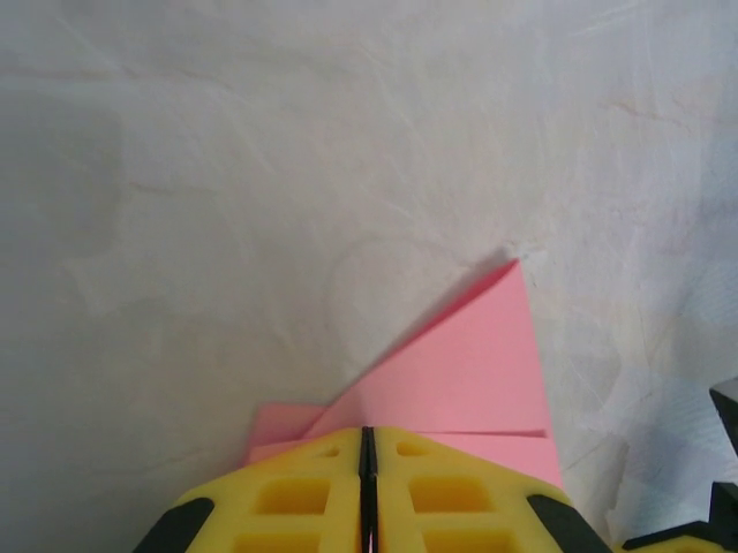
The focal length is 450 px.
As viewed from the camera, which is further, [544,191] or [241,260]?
[544,191]

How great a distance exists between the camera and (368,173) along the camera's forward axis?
0.084 metres

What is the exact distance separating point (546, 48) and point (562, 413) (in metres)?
0.108

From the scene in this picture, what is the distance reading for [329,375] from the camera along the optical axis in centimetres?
8.6

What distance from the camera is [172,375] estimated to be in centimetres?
6.8

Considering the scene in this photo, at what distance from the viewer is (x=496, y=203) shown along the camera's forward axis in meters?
0.107

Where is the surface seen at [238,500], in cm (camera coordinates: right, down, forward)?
(-1.7, 3.1, 6.3)

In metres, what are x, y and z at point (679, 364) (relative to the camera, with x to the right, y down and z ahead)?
(0.148, 0.040, 0.209)

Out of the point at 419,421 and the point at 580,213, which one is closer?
the point at 419,421

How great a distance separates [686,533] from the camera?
18.6 cm

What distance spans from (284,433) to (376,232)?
0.041 metres

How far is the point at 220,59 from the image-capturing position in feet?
0.212

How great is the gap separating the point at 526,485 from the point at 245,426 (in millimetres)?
46

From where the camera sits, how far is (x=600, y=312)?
15.0cm

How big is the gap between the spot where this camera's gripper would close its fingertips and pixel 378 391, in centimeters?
1.2

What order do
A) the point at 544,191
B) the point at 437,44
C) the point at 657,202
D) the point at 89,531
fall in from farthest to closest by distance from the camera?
1. the point at 657,202
2. the point at 544,191
3. the point at 437,44
4. the point at 89,531

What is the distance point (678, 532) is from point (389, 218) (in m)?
0.199

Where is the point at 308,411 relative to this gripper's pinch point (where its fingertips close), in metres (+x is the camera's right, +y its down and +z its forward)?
(-0.011, -0.010, -0.008)

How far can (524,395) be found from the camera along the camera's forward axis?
13.0 centimetres

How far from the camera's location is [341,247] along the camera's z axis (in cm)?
8.3

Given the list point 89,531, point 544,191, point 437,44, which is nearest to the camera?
point 89,531

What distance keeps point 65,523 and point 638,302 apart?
0.181m

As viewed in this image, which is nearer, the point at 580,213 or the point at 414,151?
the point at 414,151

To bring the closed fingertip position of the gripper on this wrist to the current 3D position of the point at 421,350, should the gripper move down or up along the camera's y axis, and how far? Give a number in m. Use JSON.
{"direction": "up", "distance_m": 0.019}

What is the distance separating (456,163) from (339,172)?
0.030m

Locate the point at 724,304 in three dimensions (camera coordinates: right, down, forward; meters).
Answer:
(0.193, 0.014, 0.238)

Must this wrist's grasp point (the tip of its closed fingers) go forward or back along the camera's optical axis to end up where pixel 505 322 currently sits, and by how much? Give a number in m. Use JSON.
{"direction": "forward", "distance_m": 0.025}
